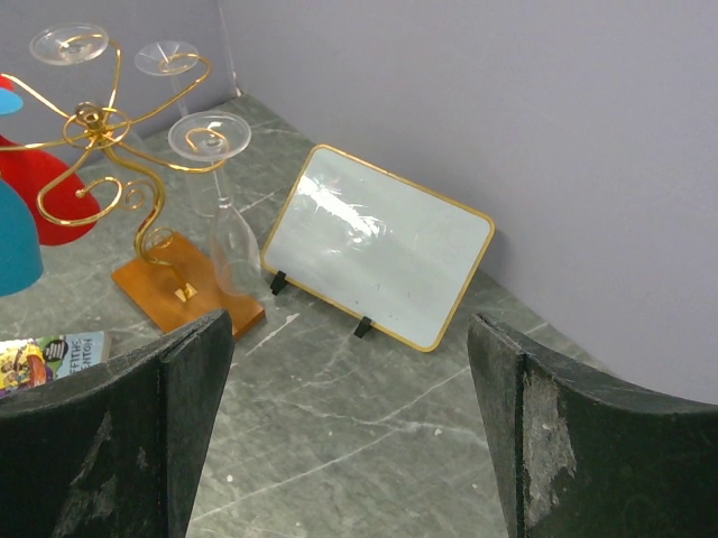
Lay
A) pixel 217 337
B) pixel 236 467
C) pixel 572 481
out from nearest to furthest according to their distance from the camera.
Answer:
pixel 572 481 → pixel 217 337 → pixel 236 467

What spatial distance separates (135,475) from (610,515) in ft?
0.279

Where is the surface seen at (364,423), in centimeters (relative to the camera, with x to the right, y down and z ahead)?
(-0.5, 20.7, 57.8)

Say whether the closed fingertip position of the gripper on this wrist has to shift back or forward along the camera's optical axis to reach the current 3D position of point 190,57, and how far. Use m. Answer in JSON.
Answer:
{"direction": "forward", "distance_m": 0.289}

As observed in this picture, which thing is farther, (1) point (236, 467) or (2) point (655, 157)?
(1) point (236, 467)

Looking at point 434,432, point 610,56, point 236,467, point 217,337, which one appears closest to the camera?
point 217,337

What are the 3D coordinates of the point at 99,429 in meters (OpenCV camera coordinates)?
(-0.044, 0.027, 0.072)

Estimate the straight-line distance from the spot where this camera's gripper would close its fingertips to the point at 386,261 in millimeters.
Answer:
490

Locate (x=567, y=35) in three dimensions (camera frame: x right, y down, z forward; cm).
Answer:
(20.0, -23.2, 43.8)

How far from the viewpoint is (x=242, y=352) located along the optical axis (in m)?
0.621

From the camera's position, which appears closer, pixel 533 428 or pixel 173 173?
pixel 533 428

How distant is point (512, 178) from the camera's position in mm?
586

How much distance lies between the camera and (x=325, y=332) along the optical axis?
2.127 feet

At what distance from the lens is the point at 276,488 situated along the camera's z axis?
1.726 feet

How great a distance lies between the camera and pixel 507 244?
2.164 feet

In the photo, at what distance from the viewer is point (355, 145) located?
79.3 cm

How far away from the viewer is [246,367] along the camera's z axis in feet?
2.000

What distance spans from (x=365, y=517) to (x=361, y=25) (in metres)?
0.648

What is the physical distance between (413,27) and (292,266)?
1.205 ft

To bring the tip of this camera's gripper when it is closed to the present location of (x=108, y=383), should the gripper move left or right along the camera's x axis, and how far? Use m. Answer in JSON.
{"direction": "left", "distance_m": 0.044}

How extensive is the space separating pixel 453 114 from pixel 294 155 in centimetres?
37.2

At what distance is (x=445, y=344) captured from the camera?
65.1cm

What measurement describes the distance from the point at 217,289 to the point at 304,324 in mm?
141

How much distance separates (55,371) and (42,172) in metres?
0.274

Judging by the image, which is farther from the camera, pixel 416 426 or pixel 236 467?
pixel 416 426

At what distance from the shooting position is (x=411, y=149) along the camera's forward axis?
69.6 centimetres

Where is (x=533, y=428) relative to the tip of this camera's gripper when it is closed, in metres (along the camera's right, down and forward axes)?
(0.040, 0.019, -0.052)
